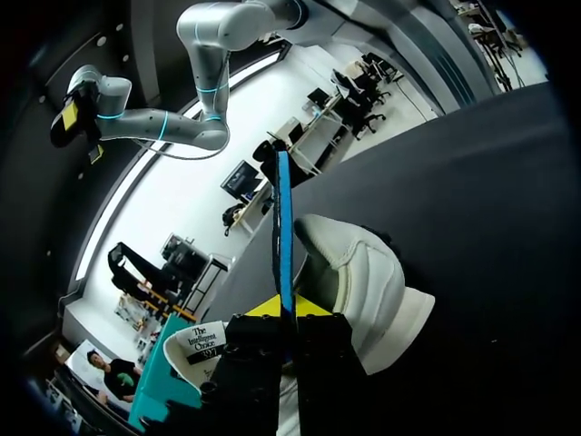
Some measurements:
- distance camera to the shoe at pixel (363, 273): 0.4 ft
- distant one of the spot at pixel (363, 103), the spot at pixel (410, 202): the spot at pixel (363, 103)
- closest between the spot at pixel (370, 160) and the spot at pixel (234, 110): the spot at pixel (370, 160)
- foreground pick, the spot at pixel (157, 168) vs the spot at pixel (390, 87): the spot at pixel (157, 168)
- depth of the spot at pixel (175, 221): 8.7 ft
